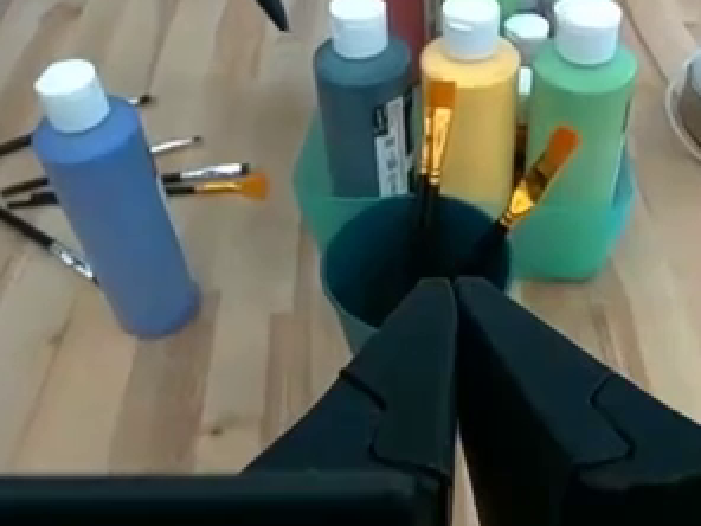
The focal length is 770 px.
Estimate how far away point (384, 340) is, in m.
0.083
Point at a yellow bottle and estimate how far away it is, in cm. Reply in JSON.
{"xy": [470, 58], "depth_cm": 36.4}
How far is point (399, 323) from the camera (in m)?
0.088
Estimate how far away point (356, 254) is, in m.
0.347
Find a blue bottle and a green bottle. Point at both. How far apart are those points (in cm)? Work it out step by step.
Blue bottle: pixel (91, 136), depth ~ 34.5 cm
Green bottle: pixel (583, 62), depth ~ 35.5 cm
Offset in the image plane ~ 22.7 cm
Depth offset = 35.5 - 34.5 = 1.0 cm
Straight-line distance = sqrt(offset in the image plane**2 + depth offset**2) = sqrt(22.7**2 + 1.0**2) = 22.7 cm
